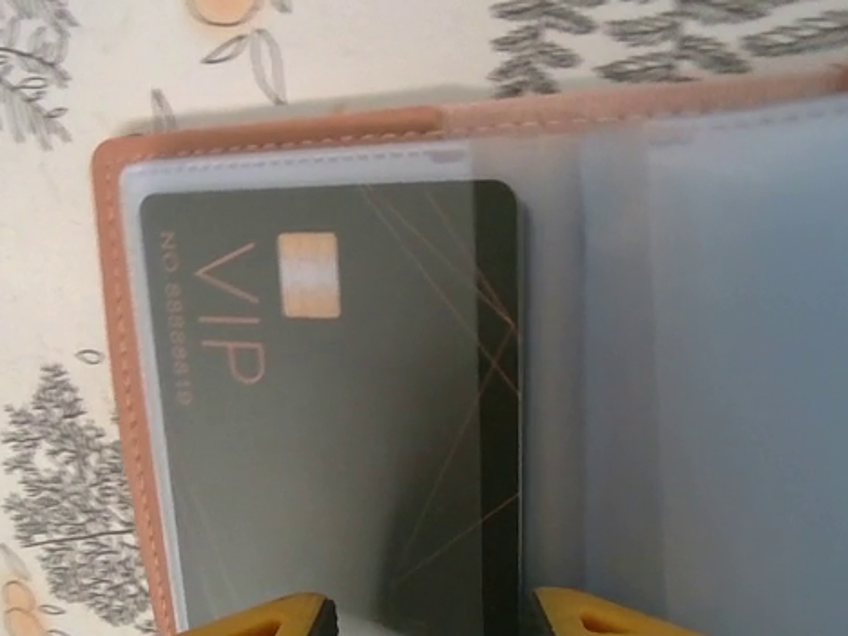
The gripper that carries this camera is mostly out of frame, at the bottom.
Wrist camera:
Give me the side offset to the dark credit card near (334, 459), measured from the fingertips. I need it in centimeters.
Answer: The arm's lateral step to align the jaws with the dark credit card near (334, 459) is 1.4 centimeters left.
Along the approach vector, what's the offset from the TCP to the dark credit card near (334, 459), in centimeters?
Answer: The fingertips would draw even with the dark credit card near (334, 459) after a forward move of 1.6 centimeters.
